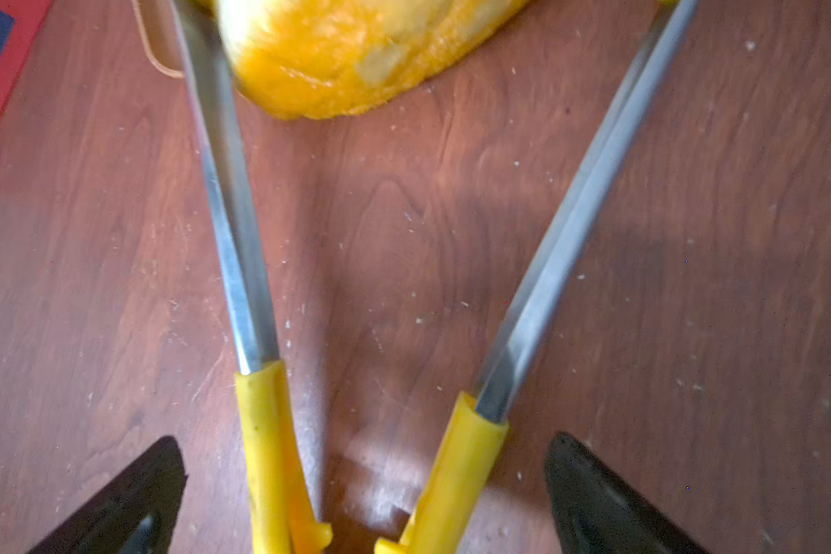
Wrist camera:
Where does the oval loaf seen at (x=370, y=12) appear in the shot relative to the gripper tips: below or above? Above
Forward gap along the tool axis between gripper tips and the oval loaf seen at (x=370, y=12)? 0.058 meters
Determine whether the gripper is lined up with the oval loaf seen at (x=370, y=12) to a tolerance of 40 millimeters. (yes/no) No
